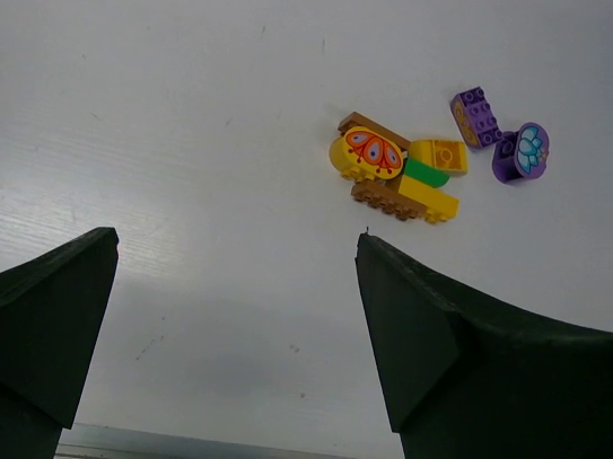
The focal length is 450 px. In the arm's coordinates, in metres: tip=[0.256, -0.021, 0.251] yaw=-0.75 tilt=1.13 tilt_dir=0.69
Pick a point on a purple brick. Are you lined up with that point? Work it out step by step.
Purple brick: pixel (473, 115)
Spot straight below the gripper: (173, 274)
Error right in the picture ≈ 0.297 m
Error up in the picture ≈ 0.164 m
Picture right, in the arm's axes = (cos(yaw), sin(yaw)) = (cos(-0.75), sin(-0.75)) = (0.732, -0.682)
Picture up, in the arm's axes = (-sin(yaw), cos(yaw)) = (0.682, 0.732)
Move = error right * picture right + error up * picture up = 0.297 * (0.732, -0.682) + 0.164 * (0.682, 0.732) = (0.329, -0.083) m
Target = tip + move = (0.256, -0.021) + (0.329, -0.083) = (0.585, -0.104) m
Distance to move = sqrt(0.329^2 + (-0.083)^2) = 0.339 m
Lined up (within 0.02 m)? 0.339 >= 0.02, so no
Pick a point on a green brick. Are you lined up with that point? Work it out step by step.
Green brick: pixel (434, 177)
Spot straight below the gripper: (173, 274)
Error right in the picture ≈ 0.237 m
Error up in the picture ≈ 0.092 m
Picture right, in the arm's axes = (cos(yaw), sin(yaw)) = (cos(-0.75), sin(-0.75)) = (0.732, -0.682)
Picture up, in the arm's axes = (-sin(yaw), cos(yaw)) = (0.682, 0.732)
Move = error right * picture right + error up * picture up = 0.237 * (0.732, -0.682) + 0.092 * (0.682, 0.732) = (0.236, -0.094) m
Target = tip + move = (0.256, -0.021) + (0.236, -0.094) = (0.492, -0.115) m
Distance to move = sqrt(0.236^2 + (-0.094)^2) = 0.254 m
Lined up (within 0.02 m)? 0.254 >= 0.02, so no
